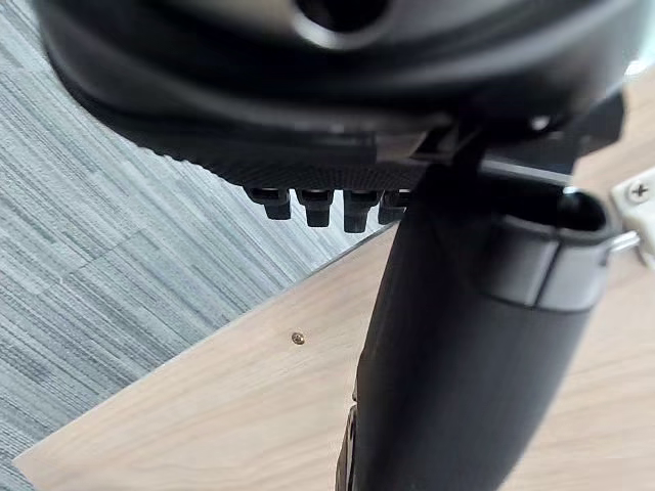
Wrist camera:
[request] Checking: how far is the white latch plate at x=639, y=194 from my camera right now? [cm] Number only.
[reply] 13.3
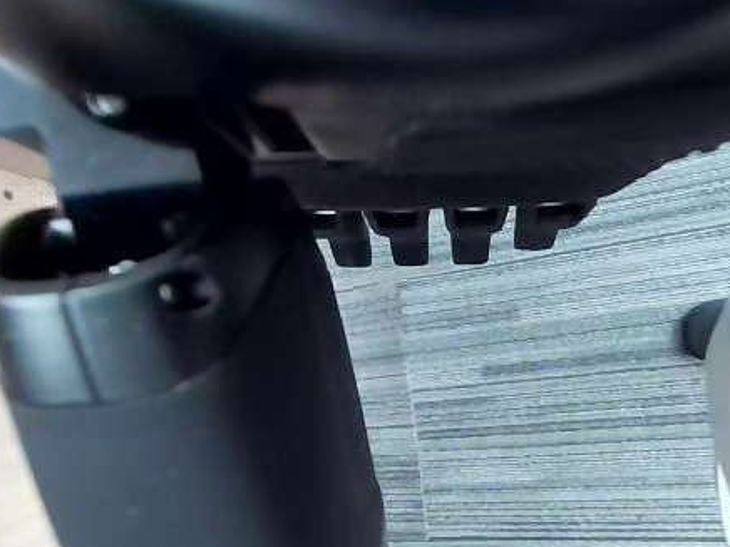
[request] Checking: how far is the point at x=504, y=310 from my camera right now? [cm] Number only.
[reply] 55.7
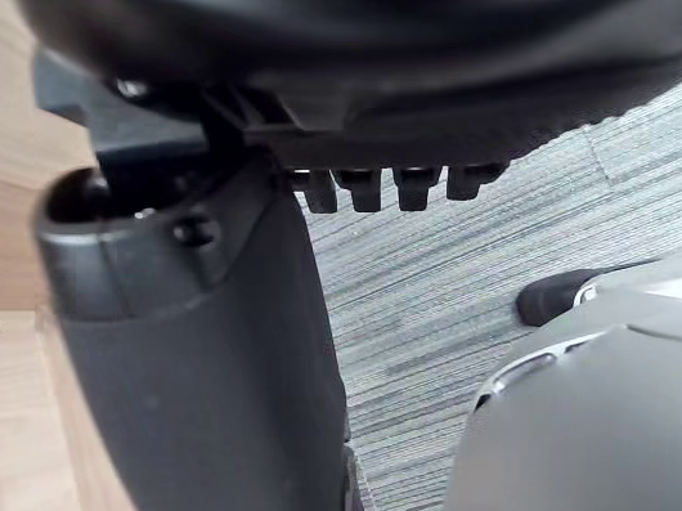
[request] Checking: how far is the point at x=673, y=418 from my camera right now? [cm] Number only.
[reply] 9.8
